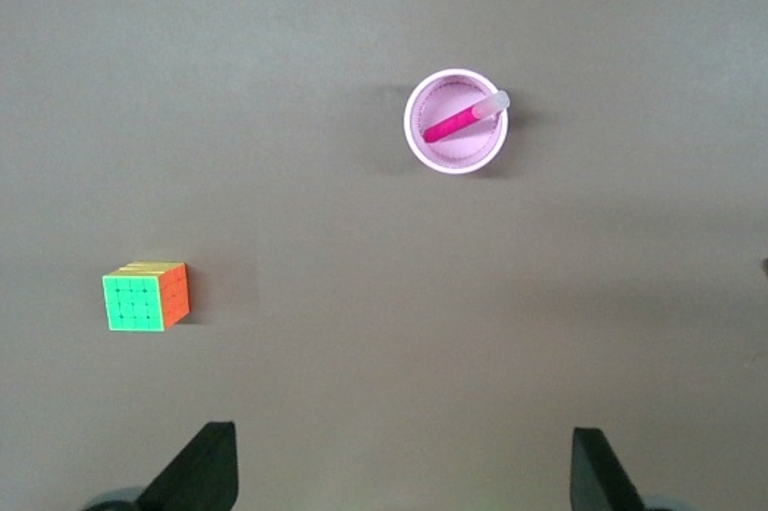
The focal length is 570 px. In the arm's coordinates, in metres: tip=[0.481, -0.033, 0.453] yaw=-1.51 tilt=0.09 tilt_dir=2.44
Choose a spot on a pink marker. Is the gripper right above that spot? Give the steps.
Pink marker: pixel (486, 107)
Where the gripper would land: (457, 235)
Offset right in the image ≈ 0.031 m
Offset up in the image ≈ 0.126 m
Image right, in the arm's axes = (cos(yaw), sin(yaw)) = (cos(-1.51), sin(-1.51)) = (0.061, -0.998)
Image up, in the arm's axes = (-sin(yaw), cos(yaw)) = (0.998, 0.061)
Move = offset right · image right + offset up · image up = 0.031 · (0.061, -0.998) + 0.126 · (0.998, 0.061) = (0.128, -0.023) m
Target = tip + move = (0.481, -0.033) + (0.128, -0.023) = (0.609, -0.056) m
Length of the move = √(0.128² + (-0.023)²) = 0.130 m
Lined up (within 0.02 m)? 0.130 ≥ 0.02, so no
